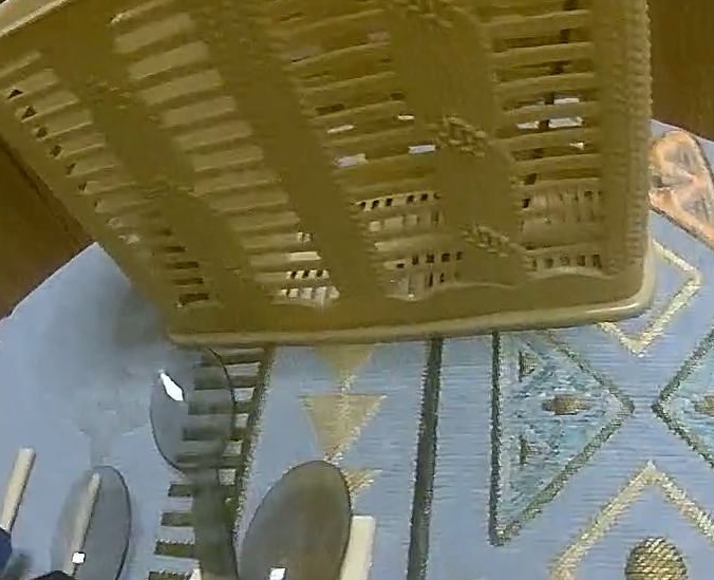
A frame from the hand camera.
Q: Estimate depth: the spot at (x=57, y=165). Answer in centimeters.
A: Around 19 cm.
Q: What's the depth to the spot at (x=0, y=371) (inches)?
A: 11 in from the camera.
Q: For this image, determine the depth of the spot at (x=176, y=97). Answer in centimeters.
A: 16 cm from the camera.
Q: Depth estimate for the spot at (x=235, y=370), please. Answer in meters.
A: It's roughly 0.24 m from the lens.
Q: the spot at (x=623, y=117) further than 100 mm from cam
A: yes
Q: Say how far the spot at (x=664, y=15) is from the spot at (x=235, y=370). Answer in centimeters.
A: Around 32 cm.
